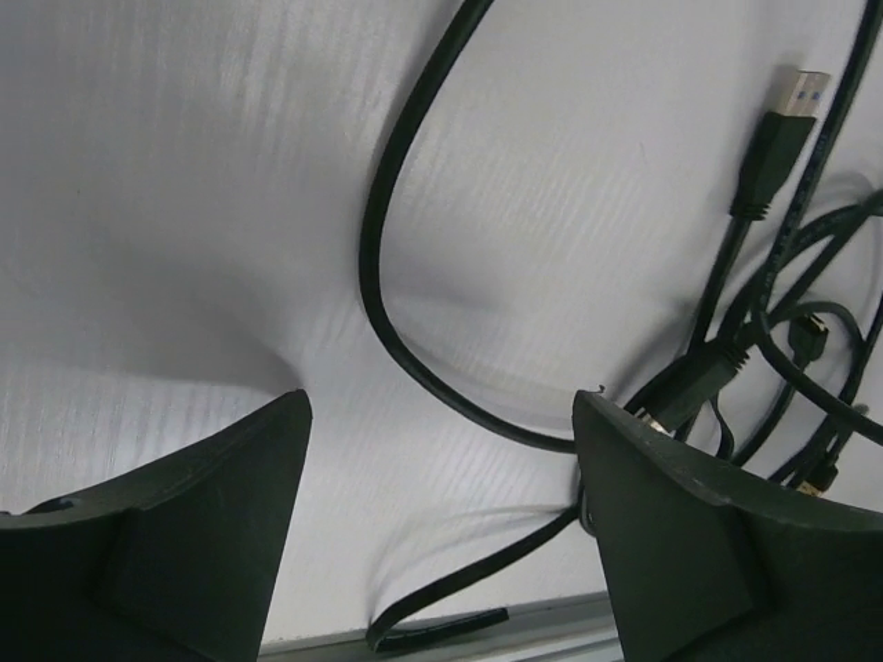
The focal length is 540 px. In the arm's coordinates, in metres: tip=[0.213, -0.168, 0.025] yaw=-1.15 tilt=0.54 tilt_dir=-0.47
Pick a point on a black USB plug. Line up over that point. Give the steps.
Black USB plug: pixel (782, 130)
Going straight down, the gripper lands at: (394, 373)
Offset right in the picture ≈ 0.129 m
Offset up in the picture ≈ 0.065 m
Picture right, in the arm's axes = (cos(yaw), sin(yaw)) = (cos(-1.15), sin(-1.15)) = (0.408, -0.913)
Picture up, in the arm's axes = (-sin(yaw), cos(yaw)) = (0.913, 0.408)
Move = offset right × picture right + offset up × picture up = 0.129 × (0.408, -0.913) + 0.065 × (0.913, 0.408) = (0.112, -0.091) m
New position = tip + move = (0.213, -0.168) + (0.112, -0.091) = (0.325, -0.259) m
Distance to move = √(0.112² + (-0.091)²) = 0.144 m
Already lined up (within 0.02 m)? 0.144 ≥ 0.02, so no
